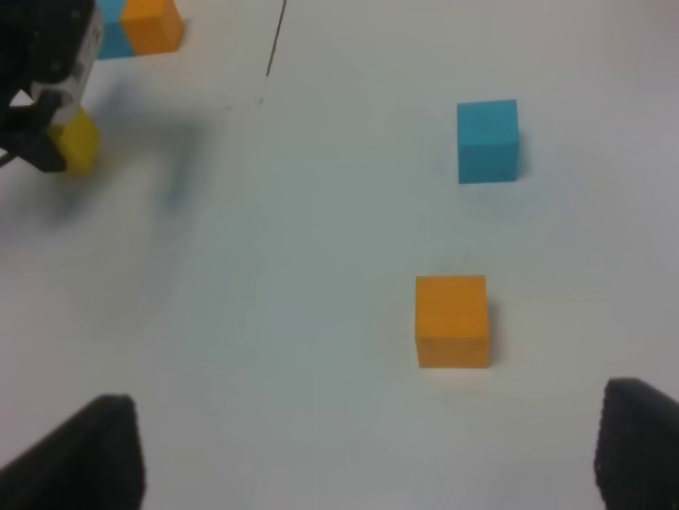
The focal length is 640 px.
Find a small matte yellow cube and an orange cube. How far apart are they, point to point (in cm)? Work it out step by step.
Small matte yellow cube: pixel (76, 138), depth: about 48.4 cm
Orange cube: pixel (451, 308), depth: about 35.8 cm
Difference in the image plane: about 28.2 cm
Depth difference = 48.4 - 35.8 = 12.6 cm
Distance = sqrt(difference in the image plane^2 + depth difference^2) = sqrt(28.2^2 + 12.6^2) = 30.9 cm
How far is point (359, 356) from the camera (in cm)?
38.7
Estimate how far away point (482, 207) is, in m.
0.446
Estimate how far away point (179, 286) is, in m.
0.435
